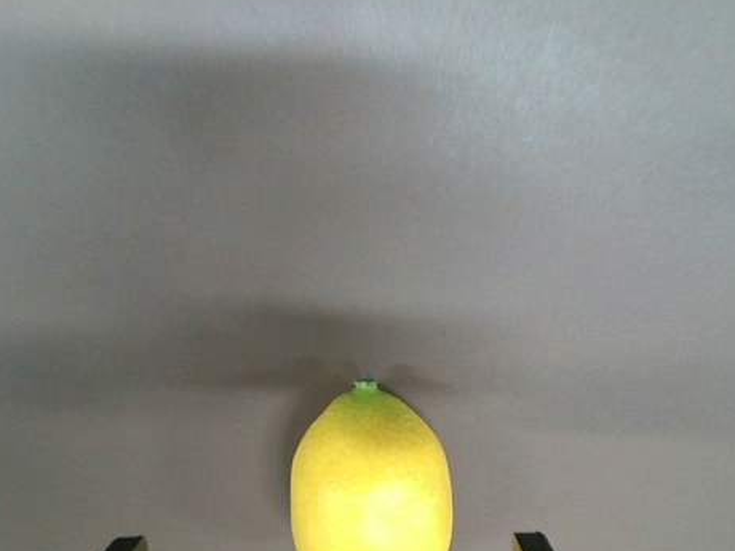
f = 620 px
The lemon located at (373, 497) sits 3.8cm from the gripper's fingertips.
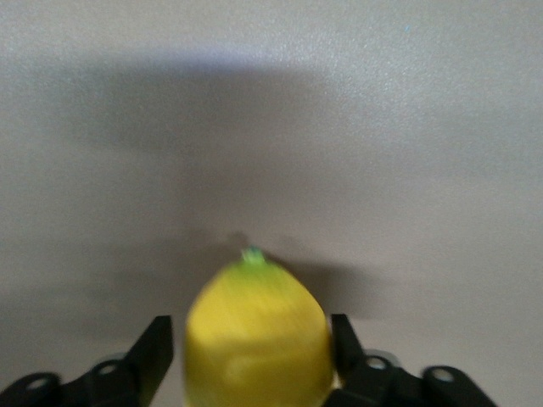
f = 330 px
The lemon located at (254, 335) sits 4.6cm from the gripper's fingertips.
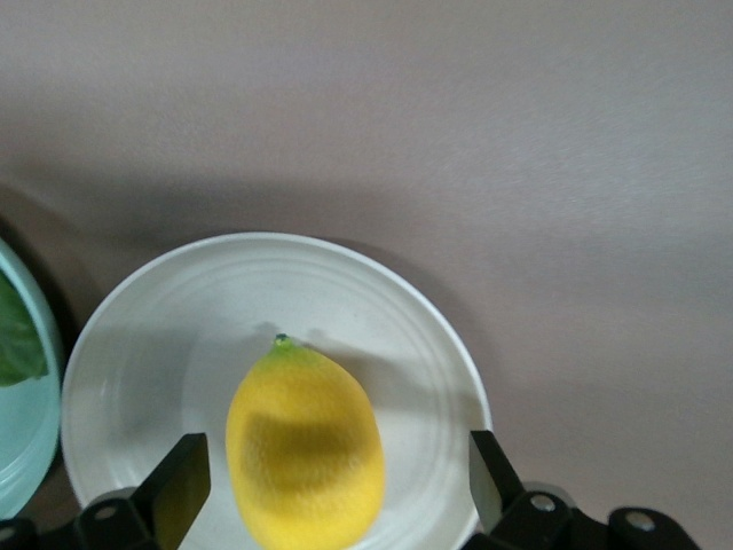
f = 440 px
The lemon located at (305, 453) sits 1.5cm from the gripper's fingertips.
